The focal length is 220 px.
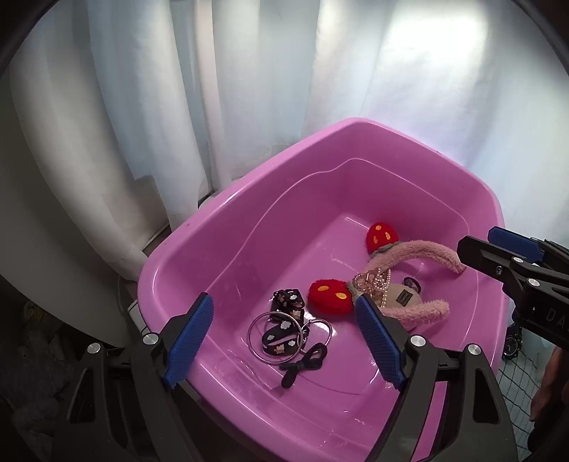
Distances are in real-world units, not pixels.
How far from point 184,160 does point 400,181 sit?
1.043ft

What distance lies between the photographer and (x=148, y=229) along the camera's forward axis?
35.0cm

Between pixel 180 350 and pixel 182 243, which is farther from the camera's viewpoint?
pixel 182 243

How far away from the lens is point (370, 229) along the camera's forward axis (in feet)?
1.123

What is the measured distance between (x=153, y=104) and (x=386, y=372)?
315mm

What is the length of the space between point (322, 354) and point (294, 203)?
0.189 metres

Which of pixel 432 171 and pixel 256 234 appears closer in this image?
pixel 256 234

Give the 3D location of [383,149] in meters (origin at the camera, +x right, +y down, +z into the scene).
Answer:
(0.144, -0.129, 0.273)

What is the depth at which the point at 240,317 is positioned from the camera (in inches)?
10.02

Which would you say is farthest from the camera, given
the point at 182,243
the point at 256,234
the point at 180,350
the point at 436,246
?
the point at 436,246

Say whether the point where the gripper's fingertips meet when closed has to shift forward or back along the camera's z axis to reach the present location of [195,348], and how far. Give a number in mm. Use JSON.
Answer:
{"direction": "back", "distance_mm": 45}

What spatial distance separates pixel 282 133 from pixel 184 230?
34.8 cm

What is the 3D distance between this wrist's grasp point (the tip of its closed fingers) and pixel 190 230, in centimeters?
7.7

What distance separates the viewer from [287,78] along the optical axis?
1.030 ft

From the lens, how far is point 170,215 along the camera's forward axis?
31.4 cm

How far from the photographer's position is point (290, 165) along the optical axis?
202 millimetres

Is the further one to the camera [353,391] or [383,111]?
[383,111]

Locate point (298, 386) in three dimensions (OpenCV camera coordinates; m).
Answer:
(0.017, 0.183, 0.225)

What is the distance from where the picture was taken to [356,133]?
0.896ft

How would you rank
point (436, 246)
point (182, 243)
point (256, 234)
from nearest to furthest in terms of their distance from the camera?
point (182, 243) < point (256, 234) < point (436, 246)

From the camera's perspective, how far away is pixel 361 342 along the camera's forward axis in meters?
0.258

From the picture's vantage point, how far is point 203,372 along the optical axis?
9.1 centimetres

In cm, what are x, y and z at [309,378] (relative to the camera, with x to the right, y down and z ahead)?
(3.1, 17.4, 23.1)

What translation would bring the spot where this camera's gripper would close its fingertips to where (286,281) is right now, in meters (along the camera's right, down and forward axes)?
(0.004, 0.026, 0.177)

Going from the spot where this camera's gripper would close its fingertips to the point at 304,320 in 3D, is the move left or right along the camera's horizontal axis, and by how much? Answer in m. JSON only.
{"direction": "right", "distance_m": 0.027}

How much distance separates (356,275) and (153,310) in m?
0.257

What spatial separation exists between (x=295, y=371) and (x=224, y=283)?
0.146 metres
